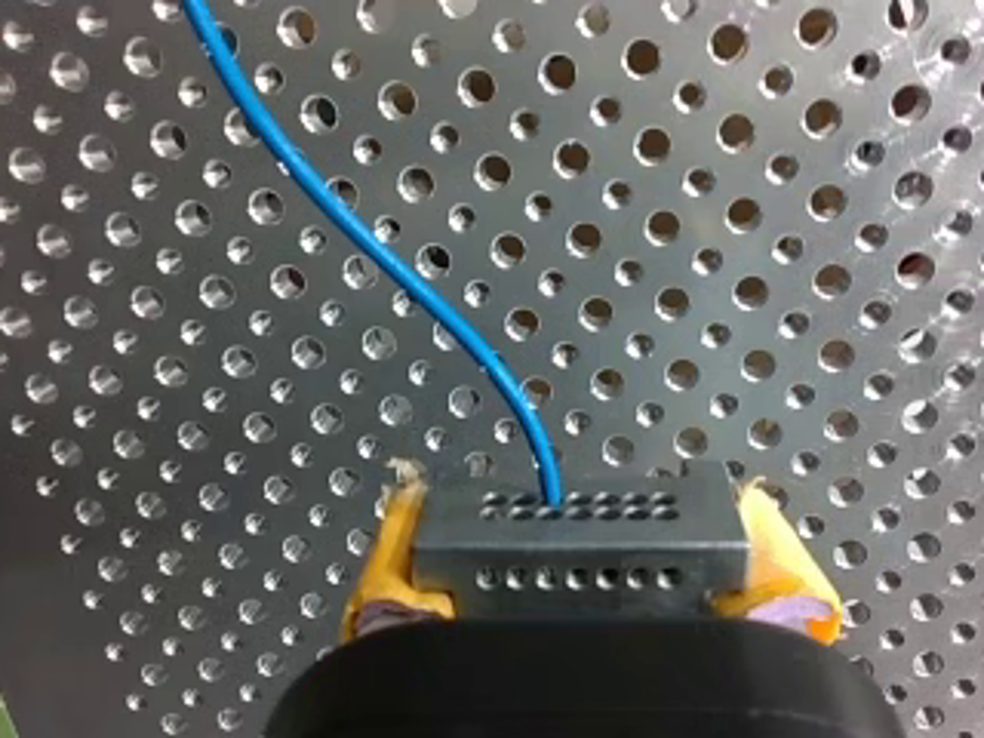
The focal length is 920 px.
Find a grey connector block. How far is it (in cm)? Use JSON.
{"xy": [625, 555], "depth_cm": 11.5}
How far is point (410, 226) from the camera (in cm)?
23.9
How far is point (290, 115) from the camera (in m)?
0.231
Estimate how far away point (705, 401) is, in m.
0.250
